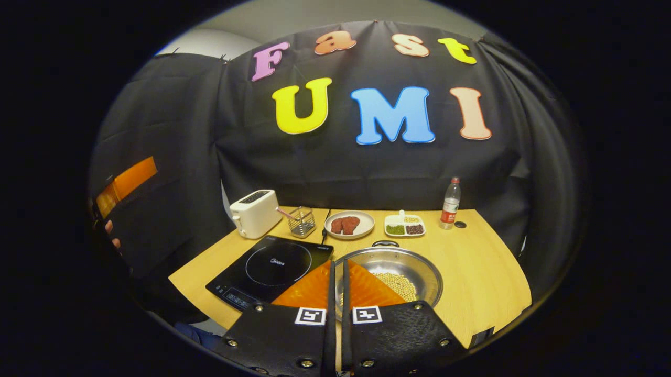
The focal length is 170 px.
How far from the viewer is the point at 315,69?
611mm

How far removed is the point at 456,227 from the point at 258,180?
1057 millimetres

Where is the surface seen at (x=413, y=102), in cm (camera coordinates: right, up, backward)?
(32.8, 43.2, -56.1)

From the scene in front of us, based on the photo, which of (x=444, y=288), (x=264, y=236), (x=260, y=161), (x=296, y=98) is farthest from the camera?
(x=260, y=161)

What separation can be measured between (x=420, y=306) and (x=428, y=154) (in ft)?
2.375

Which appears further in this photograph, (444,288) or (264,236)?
(264,236)

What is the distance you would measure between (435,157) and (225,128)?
114.2cm

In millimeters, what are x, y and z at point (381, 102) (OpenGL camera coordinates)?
(194, 435, -604)

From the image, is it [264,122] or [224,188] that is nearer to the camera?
[264,122]

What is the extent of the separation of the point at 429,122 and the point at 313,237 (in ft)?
2.380

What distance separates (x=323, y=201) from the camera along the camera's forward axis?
2.907 ft

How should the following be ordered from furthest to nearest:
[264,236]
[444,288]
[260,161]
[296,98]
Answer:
[260,161] → [296,98] → [264,236] → [444,288]

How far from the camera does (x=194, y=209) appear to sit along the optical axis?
2.950ft

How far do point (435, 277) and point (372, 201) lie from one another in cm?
54.6

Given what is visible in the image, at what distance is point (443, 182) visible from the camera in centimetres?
65.8

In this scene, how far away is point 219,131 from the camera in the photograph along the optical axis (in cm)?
78.7

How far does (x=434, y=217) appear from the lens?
659 millimetres

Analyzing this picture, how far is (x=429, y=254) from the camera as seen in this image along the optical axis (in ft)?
1.487

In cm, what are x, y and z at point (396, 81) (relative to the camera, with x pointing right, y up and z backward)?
(25.8, 54.5, -54.4)

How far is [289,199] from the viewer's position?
93.6 centimetres

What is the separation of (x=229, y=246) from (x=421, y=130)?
96.3 centimetres

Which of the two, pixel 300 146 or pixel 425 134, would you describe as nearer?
pixel 425 134

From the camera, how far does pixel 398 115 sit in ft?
1.993
